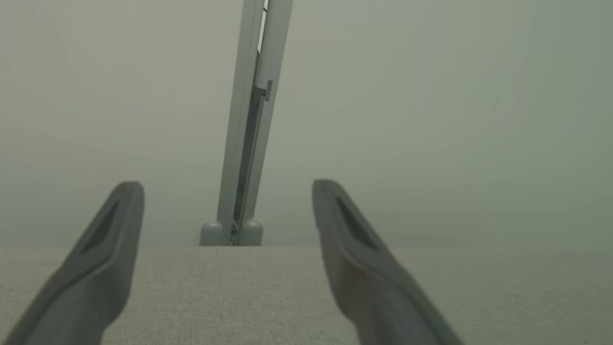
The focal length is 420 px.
pixel <341, 343>-to-pixel <275, 249> depth gap ... 14cm.
pixel <540, 104> distance from lens ... 85cm.
pixel <203, 288> or pixel <499, 99> farther away ... Pixel <499, 99>.
pixel <126, 246> camera distance ... 8cm.
measured depth of pixel <568, 224> ... 100cm.
